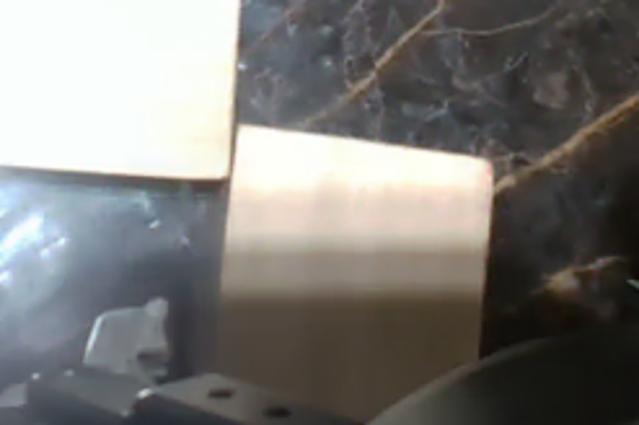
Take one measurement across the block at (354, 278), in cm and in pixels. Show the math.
Physical size ~ 4.7 cm
Endpoints: (224, 262), (483, 295)
Apparent size = sqrt((483 - 224)**2 + (295 - 262)**2) = 261 px
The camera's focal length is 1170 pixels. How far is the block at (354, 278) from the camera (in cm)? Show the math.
Distance from the camera = focal length * physical size / apparent size = 1170 * 4.7 / 261 = 21.1 cm
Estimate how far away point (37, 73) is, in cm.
20.8
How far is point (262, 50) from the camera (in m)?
0.262
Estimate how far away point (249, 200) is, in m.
0.210
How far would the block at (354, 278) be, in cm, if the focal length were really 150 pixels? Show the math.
Distance from the camera = focal length * physical size / apparent size = 150 * 4.7 / 261 = 2.7 cm
